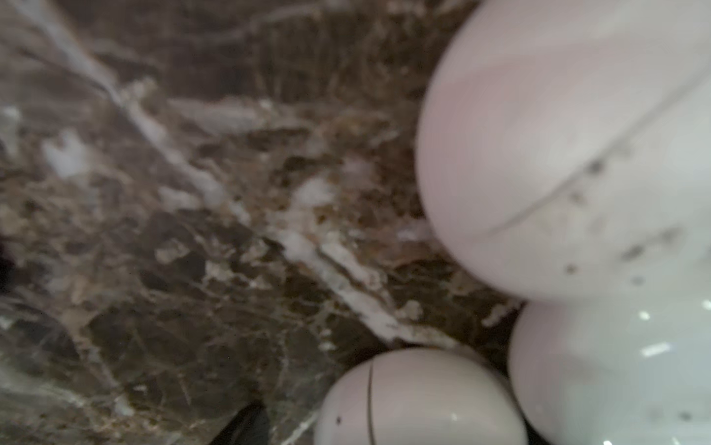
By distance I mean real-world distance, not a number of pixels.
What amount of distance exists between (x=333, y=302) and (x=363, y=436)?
2.5cm

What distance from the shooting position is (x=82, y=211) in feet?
0.21

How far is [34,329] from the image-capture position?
83 millimetres

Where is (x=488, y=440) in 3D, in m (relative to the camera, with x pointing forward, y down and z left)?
(0.063, 0.041, -0.027)

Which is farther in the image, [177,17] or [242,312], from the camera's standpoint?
[242,312]

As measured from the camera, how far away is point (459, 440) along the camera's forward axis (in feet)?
0.20

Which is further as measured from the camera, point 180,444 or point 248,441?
point 180,444

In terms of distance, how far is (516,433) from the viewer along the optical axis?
0.07 meters

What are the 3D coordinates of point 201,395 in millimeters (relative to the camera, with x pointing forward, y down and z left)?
(92, 44, 41)

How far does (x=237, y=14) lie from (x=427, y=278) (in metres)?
0.05

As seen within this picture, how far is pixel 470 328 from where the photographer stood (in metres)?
0.07

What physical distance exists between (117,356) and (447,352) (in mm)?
81

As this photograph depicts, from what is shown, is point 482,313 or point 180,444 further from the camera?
point 180,444

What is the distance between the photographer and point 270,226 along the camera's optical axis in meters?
0.06

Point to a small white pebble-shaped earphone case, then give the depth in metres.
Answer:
[419,430], 0.061 metres

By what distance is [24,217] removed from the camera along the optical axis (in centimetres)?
6.7

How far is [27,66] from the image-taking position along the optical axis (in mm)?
53

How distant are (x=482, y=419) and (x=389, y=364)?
2.1 centimetres
